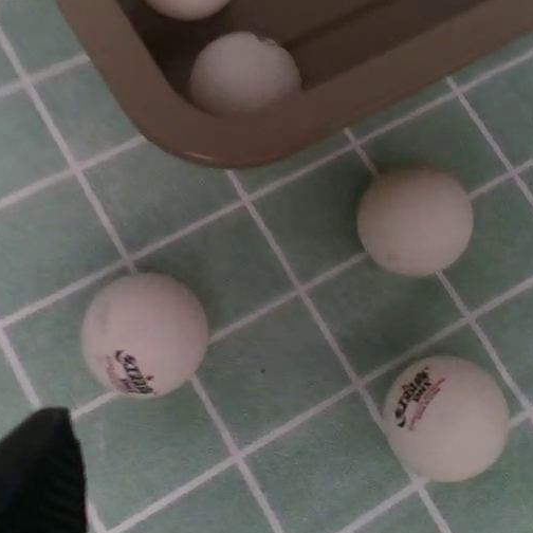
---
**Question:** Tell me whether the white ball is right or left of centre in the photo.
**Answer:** right

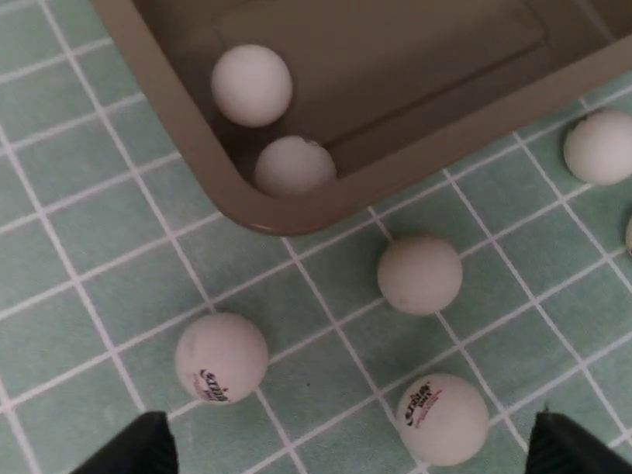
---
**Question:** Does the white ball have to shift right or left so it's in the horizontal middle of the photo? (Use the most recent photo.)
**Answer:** left

